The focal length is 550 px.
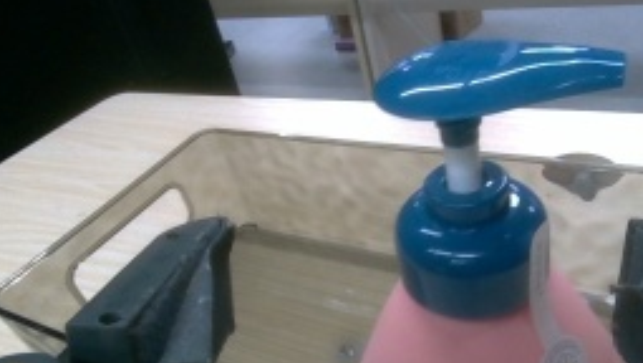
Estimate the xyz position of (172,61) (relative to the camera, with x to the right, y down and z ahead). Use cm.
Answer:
(-40.7, -33.1, 158.8)

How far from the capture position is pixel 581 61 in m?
0.095

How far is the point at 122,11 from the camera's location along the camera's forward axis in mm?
1495

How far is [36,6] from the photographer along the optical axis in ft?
4.292

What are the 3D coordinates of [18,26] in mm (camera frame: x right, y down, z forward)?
(-653, -335, 1273)

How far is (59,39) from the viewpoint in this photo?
136.7 cm

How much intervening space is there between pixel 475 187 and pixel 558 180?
0.143 metres

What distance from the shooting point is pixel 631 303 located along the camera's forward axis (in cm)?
8.8

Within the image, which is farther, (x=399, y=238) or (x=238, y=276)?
(x=238, y=276)

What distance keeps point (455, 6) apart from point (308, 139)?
1.482 m

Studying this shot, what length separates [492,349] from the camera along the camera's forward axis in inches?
5.00

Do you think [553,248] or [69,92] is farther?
[69,92]

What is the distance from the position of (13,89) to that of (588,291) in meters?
1.309

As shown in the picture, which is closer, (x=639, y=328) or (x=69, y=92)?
(x=639, y=328)

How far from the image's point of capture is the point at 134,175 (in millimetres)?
499

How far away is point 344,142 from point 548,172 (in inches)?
4.23

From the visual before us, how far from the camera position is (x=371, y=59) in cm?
185.7

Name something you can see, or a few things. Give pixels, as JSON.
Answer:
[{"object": "bin", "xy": [129, 238]}]
